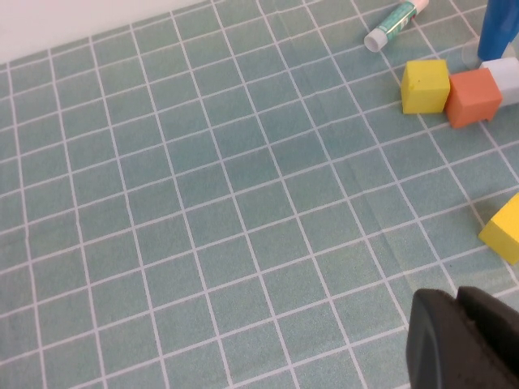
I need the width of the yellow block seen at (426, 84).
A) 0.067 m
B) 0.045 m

B

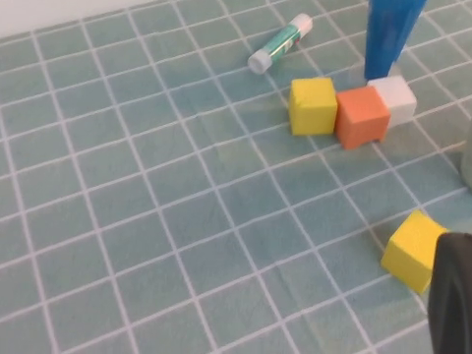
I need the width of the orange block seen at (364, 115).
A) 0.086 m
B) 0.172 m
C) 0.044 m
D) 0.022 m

C

